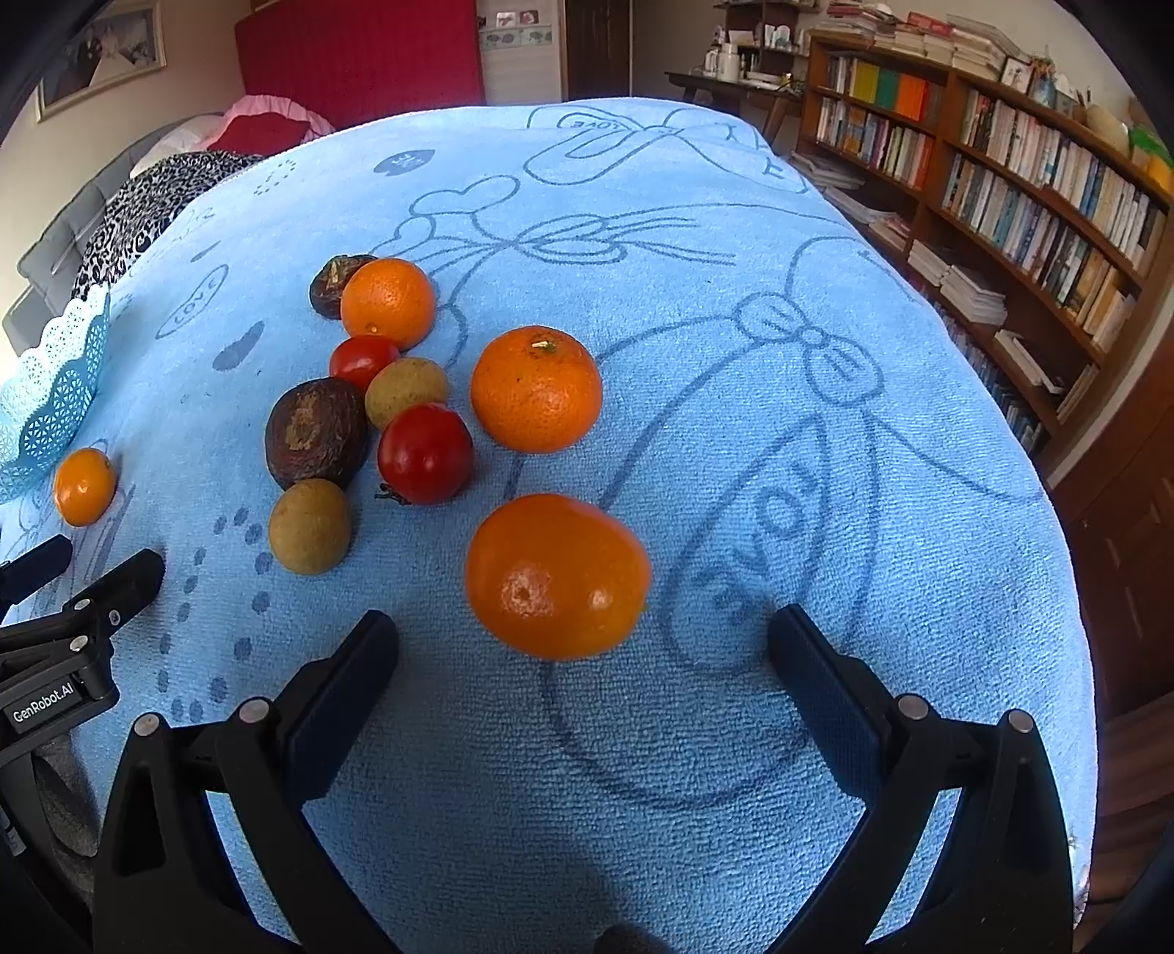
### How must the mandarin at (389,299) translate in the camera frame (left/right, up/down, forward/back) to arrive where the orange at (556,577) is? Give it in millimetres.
67 millimeters to the right, then 87 millimeters down, then 62 millimeters back

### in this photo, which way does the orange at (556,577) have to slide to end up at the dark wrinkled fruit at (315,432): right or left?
left

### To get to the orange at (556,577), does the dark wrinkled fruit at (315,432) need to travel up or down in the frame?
down

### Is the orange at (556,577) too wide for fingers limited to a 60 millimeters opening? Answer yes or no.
no

